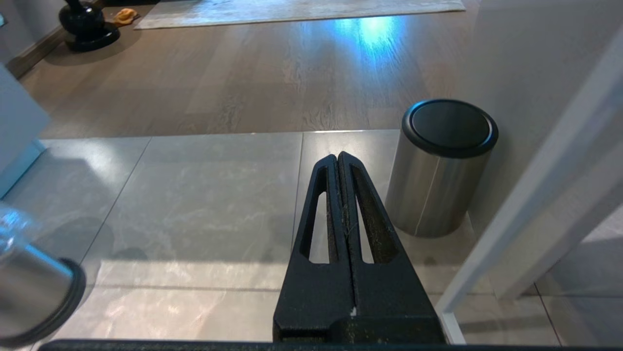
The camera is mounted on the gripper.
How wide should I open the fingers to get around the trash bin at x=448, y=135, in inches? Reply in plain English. From the image, the width of the trash bin at x=448, y=135 is estimated at 8 inches.
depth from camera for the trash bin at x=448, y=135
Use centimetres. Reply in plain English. The depth of the trash bin at x=448, y=135 is 67 centimetres.
